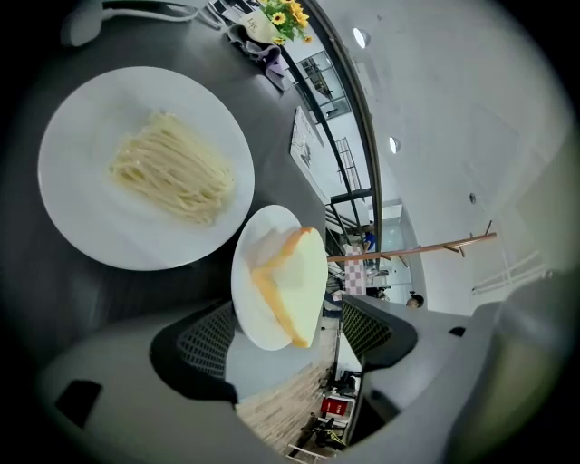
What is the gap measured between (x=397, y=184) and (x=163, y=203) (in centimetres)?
531.0

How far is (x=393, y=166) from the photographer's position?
3919 millimetres

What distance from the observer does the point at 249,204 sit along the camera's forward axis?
116 millimetres

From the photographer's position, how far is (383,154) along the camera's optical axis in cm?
431.3

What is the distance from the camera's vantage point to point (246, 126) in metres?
0.14

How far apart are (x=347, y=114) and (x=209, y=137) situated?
7.37 m

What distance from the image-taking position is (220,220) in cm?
9.2

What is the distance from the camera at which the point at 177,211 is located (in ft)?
0.23

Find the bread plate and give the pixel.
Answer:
(246, 307)

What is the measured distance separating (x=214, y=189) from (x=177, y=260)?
0.176 ft

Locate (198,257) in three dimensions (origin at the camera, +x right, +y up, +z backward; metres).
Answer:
(-0.056, -0.016, -0.074)

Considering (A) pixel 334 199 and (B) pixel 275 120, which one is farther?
(A) pixel 334 199

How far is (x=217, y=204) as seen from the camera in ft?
0.30

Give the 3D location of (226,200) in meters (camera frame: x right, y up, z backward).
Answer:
(-0.049, 0.023, -0.098)

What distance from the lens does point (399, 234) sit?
4.31 m

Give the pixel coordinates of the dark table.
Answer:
(90, 290)

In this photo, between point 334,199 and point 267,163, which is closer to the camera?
point 267,163

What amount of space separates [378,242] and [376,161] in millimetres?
1164

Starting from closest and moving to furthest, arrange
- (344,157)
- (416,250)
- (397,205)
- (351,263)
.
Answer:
(416,250) → (351,263) → (397,205) → (344,157)
